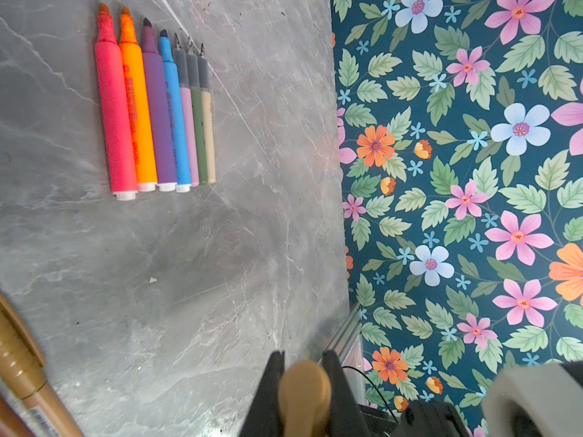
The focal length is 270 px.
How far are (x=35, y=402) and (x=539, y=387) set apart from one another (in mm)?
238

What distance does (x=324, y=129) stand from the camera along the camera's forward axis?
529 millimetres

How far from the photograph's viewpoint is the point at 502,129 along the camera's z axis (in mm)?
499

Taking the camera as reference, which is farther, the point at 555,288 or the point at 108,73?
the point at 555,288

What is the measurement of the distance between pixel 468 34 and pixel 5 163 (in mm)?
679

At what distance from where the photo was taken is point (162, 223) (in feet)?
0.775

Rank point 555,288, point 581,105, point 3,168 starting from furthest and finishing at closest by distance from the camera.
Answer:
point 555,288
point 581,105
point 3,168

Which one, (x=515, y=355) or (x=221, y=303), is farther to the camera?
(x=515, y=355)

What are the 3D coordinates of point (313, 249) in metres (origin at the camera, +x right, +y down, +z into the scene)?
(0.039, 0.051, 0.479)

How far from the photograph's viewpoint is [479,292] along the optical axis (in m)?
0.560

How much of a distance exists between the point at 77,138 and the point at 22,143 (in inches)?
1.06

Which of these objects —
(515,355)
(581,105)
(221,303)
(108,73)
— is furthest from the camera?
(515,355)

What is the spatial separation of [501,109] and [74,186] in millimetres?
647

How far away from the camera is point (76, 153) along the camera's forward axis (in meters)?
0.184

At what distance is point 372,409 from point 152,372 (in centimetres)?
21.9

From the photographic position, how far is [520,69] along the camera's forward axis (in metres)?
0.471

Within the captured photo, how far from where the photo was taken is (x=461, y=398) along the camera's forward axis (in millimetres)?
604

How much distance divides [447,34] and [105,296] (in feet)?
2.205

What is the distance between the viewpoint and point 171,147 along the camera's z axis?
22.6 cm

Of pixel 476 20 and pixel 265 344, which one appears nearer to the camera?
pixel 265 344

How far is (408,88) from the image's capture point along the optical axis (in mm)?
571

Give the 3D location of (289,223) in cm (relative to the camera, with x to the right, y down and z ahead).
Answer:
(-0.2, 0.7, 41.2)

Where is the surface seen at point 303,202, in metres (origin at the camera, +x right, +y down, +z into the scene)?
(0.020, -0.025, 0.452)
